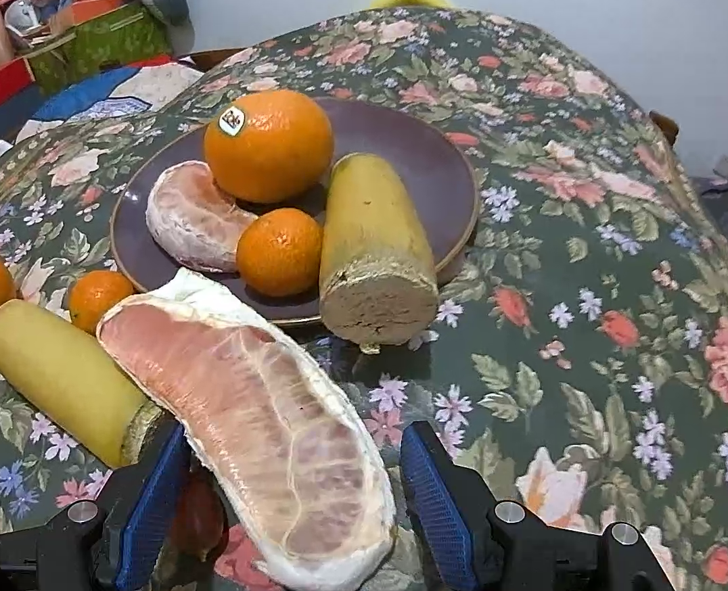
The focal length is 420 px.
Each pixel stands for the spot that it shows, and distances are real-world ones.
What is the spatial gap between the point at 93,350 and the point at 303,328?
0.08 metres

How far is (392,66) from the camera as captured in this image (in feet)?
1.41

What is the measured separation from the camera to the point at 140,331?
115 mm

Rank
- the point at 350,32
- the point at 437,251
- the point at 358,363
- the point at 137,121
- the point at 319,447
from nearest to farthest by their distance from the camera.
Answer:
the point at 319,447 → the point at 358,363 → the point at 437,251 → the point at 137,121 → the point at 350,32

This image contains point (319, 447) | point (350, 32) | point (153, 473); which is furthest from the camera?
point (350, 32)

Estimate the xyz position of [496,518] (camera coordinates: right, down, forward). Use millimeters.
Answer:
(28, 43, 72)

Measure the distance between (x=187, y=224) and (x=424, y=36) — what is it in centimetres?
44.5

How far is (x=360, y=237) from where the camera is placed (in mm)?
124

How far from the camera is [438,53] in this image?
0.45 m

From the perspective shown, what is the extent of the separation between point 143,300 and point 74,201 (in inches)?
6.37

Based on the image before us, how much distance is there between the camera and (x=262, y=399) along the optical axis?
111 millimetres

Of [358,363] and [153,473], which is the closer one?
[153,473]

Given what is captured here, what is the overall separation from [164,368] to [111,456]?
0.03 m

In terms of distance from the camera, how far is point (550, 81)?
437 mm

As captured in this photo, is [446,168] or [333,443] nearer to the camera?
[333,443]

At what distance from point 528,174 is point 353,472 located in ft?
0.72

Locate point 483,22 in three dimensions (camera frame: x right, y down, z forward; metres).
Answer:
(0.190, -0.395, 0.499)

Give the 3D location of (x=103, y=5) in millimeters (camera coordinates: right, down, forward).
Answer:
(-877, -1107, 1038)

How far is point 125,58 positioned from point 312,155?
1.55 metres

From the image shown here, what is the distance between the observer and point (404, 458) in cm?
11.1

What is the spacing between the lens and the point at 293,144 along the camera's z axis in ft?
0.60

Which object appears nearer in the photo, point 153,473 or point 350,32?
point 153,473

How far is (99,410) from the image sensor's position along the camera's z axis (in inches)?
4.12
